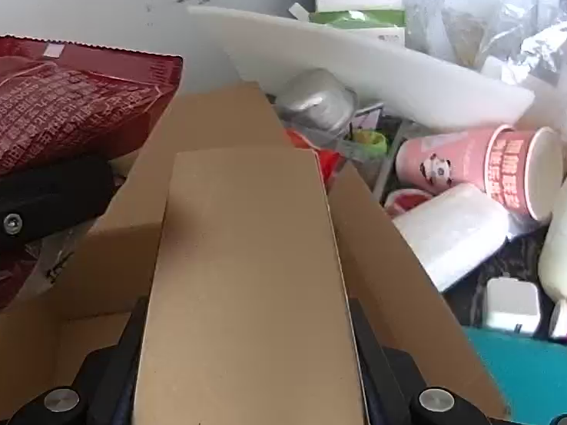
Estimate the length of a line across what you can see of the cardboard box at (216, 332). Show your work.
True span ~ 4.4 cm
Endpoints: (143, 335), (352, 327)
Span in pixels = sqrt((352 - 143)**2 + (335 - 327)**2) = 209 px
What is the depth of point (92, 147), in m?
0.120
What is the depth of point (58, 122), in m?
0.109
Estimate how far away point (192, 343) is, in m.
0.093
